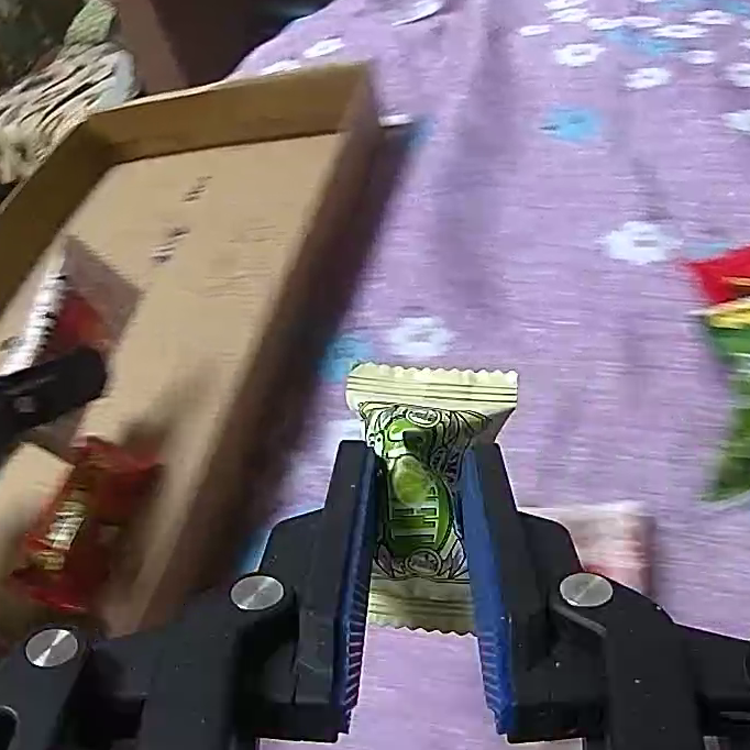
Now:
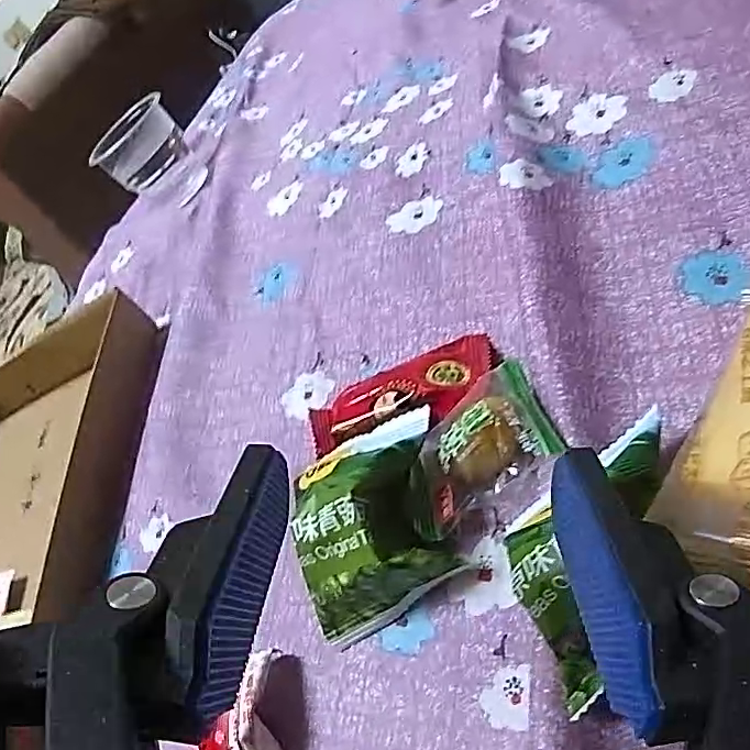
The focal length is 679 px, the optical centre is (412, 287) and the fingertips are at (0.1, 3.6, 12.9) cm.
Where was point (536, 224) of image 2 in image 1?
out of view
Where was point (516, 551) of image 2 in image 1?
out of view
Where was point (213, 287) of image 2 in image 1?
[489, 104]
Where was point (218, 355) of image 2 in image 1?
[504, 170]
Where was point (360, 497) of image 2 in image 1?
out of view
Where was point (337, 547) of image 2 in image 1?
out of view
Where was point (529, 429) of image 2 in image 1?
out of view
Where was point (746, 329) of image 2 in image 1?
out of view
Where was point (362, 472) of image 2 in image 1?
out of view
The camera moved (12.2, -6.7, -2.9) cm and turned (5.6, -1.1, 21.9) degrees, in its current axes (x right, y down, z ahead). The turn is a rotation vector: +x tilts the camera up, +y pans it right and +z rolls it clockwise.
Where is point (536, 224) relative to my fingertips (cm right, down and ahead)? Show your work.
Match in image 1: out of view, so can't triangulate
Depth ≈ 23.2 cm
Right of the camera = (x − centre x) × depth ÷ focal length = (536 − 412) × 23.2 ÷ 679 = 4.2 cm
Down from the camera = (y − centre y) × depth ÷ focal length = (224 − 287) × 23.2 ÷ 679 = -2.2 cm
Offset = (right, down, depth) − fingertips = (4.2, -2.2, 23.2) − (0.1, 3.6, 12.9) = (4.1, -5.8, 10.3) cm
Between the fingers? no
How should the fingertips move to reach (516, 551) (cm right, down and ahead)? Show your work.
Match in image 1: out of view, so can't triangulate
Depth ≈ 15.1 cm
Right of the camera ≈ 2.4 cm
Down from the camera ≈ 6.3 cm
Offset = (right, down, depth) − fingertips = (2.4, 6.3, 15.1) − (0.1, 3.6, 12.9) = (2.3, 2.7, 2.2) cm
Between the fingers? no
